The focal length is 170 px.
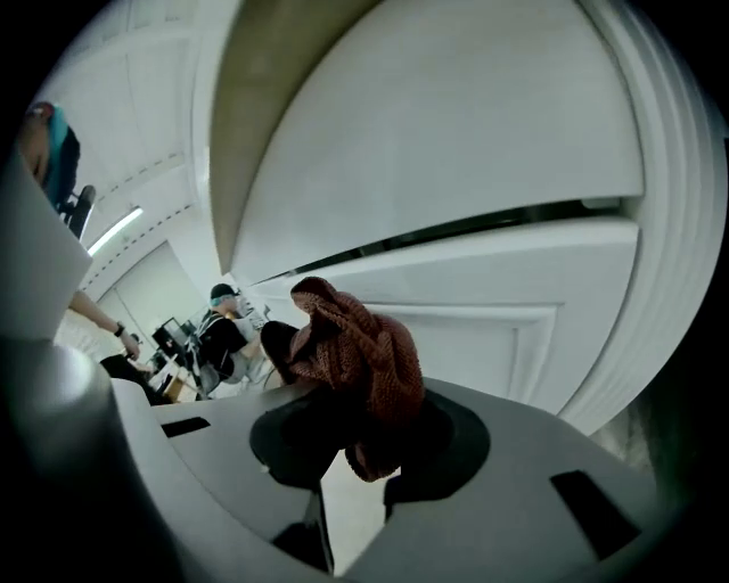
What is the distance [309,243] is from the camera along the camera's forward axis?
0.130 metres

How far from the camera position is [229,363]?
99.4 centimetres

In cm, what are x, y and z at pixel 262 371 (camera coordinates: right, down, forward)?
(-87.3, 65.6, 119.4)

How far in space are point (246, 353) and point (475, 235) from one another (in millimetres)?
1508

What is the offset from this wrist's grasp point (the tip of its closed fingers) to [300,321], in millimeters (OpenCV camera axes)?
(-123, 4, 198)

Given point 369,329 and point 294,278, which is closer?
point 369,329

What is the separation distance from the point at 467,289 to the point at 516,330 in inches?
1.41

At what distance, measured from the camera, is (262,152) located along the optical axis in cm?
8.9

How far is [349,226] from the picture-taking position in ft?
0.313

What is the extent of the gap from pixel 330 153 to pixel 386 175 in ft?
0.106

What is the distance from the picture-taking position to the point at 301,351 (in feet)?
0.315

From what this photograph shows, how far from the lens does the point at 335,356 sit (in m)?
0.082

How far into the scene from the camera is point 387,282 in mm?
105

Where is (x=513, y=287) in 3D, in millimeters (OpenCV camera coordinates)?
(61, -1, 62)

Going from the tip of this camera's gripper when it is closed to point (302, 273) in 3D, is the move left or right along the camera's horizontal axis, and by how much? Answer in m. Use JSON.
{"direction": "left", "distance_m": 0.066}

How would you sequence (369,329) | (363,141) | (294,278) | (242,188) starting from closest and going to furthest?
(363,141), (369,329), (242,188), (294,278)

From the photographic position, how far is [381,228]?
84 millimetres

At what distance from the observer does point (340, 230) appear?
10.2 centimetres

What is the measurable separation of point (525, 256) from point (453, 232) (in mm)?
31

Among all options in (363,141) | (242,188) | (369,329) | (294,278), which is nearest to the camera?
(363,141)

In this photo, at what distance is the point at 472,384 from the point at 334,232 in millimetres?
167

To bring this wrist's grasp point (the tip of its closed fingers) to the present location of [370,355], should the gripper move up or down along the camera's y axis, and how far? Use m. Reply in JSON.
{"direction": "up", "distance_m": 0.023}

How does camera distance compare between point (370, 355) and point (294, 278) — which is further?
point (294, 278)

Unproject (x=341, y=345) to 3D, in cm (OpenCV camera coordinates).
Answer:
(-1.5, 2.7, 8.3)

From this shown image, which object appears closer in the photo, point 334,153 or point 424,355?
point 334,153

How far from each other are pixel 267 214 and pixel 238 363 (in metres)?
1.426

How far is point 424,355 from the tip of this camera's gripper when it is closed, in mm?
59
